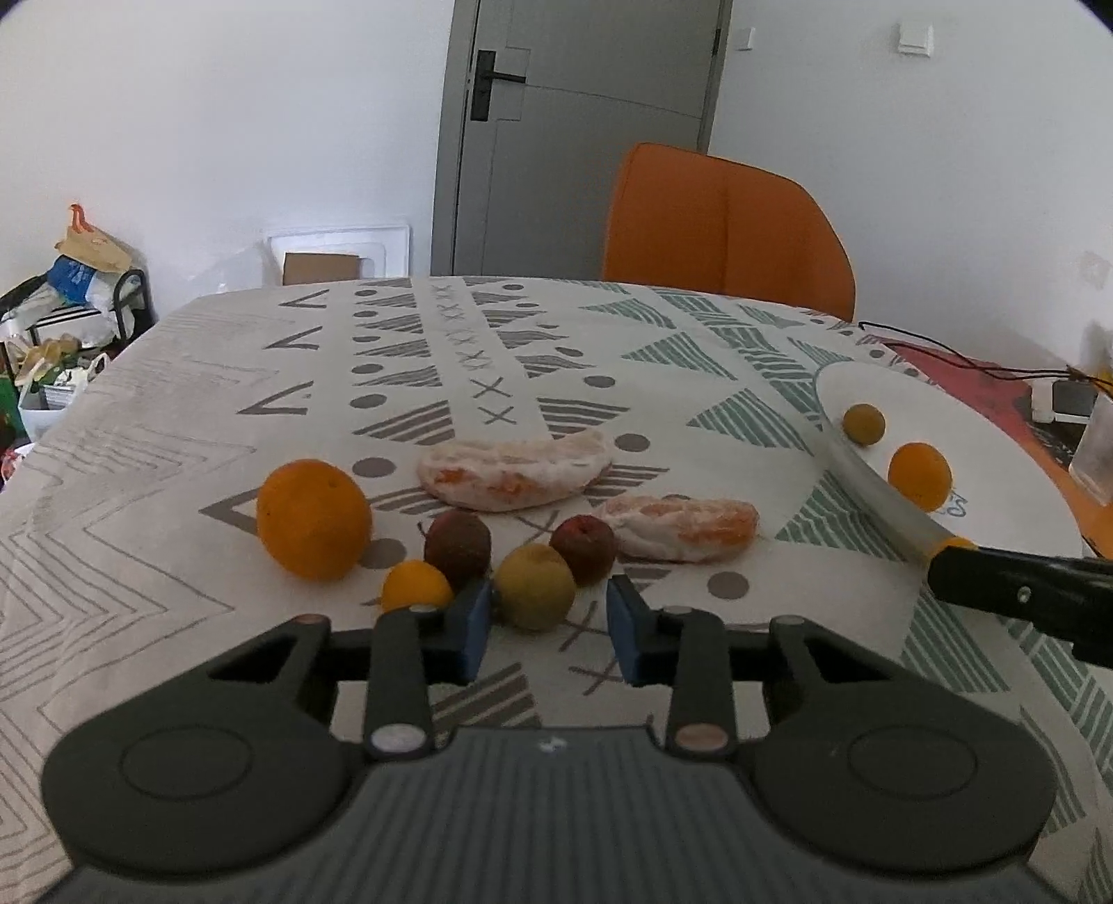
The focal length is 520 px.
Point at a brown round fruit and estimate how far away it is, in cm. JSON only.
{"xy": [458, 541], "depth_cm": 16.4}
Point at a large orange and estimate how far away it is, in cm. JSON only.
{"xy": [311, 510], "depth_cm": 15.0}
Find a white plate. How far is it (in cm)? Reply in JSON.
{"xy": [991, 487], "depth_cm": 25.4}
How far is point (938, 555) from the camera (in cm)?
13.1
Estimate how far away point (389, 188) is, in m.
1.339
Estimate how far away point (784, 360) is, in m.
0.371
